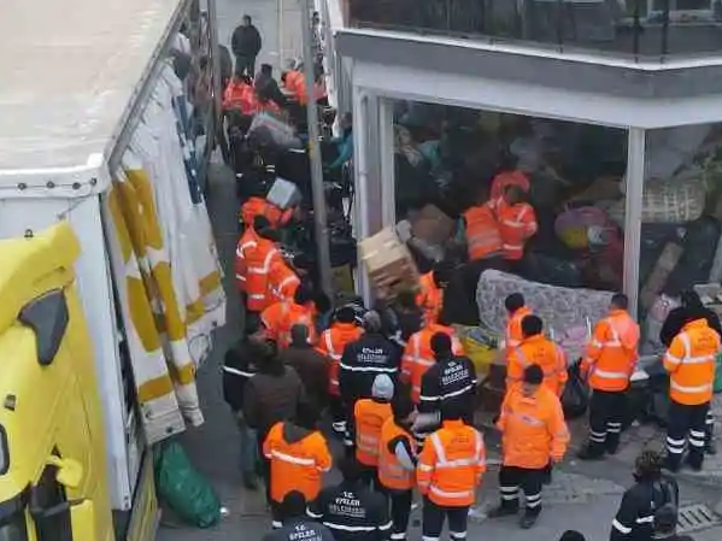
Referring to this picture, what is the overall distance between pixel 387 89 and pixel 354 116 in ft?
2.52

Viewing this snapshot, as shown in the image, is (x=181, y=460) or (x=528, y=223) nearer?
(x=181, y=460)

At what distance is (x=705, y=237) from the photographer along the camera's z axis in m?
13.5

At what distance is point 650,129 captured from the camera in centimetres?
1262

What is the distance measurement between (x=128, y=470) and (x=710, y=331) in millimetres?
4884

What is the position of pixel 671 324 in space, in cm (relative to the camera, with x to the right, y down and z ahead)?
(274, 48, 1155)

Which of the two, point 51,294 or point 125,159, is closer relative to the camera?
point 51,294

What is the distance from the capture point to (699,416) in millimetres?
11461

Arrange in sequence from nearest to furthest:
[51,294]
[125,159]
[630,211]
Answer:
[51,294] → [125,159] → [630,211]

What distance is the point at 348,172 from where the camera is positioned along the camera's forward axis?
1731cm

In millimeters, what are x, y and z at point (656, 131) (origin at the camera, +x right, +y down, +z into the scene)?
(2888, -1361, 12867)

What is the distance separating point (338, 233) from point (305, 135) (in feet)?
11.0

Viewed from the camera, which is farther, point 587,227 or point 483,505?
point 587,227

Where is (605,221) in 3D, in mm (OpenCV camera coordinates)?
(2487, -505, 13415)

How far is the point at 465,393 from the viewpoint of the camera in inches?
411

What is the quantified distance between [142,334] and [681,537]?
4.36m

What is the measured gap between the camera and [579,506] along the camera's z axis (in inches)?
448

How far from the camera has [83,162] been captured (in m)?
9.08

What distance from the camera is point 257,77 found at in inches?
870

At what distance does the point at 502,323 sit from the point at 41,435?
6407 mm

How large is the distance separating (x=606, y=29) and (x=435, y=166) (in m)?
2.68

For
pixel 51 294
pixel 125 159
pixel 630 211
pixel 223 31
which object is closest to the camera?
pixel 51 294

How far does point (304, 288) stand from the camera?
12.5 metres
